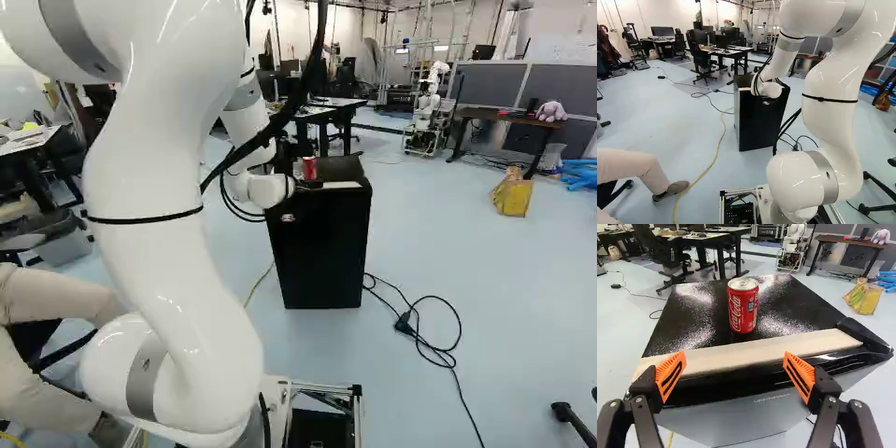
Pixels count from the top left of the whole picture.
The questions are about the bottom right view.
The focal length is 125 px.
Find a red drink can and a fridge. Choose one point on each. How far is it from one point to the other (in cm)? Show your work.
Red drink can: pixel (742, 306), depth ≈ 22.3 cm
Fridge: pixel (684, 315), depth ≈ 33.4 cm
Offset across the image ≈ 14.9 cm
Depth offset = 33.4 - 22.3 = 11.1 cm
Straight-line distance = √(offset across the image² + depth offset²) = √(14.9² + 11.1²) = 18.6 cm
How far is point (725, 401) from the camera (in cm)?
20.6
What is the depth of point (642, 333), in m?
1.437
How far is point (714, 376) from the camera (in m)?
0.213
